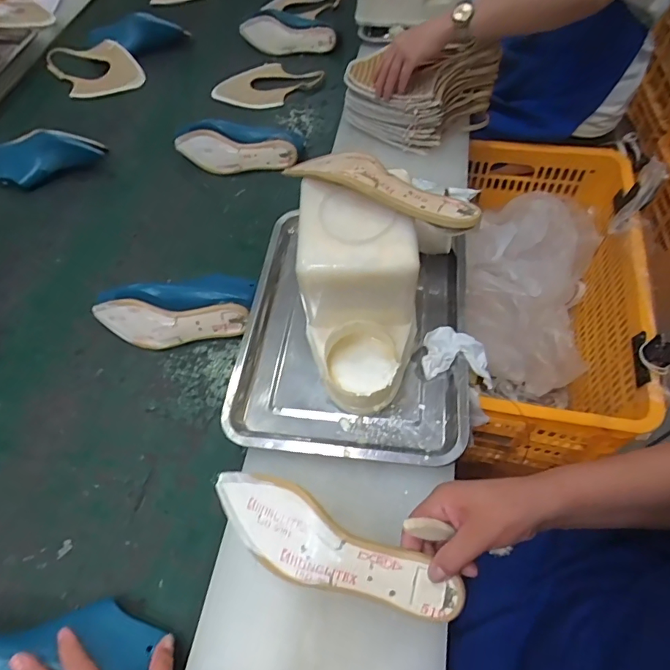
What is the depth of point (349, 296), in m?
0.46
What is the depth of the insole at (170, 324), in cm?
68.7
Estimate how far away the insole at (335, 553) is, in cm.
41.0
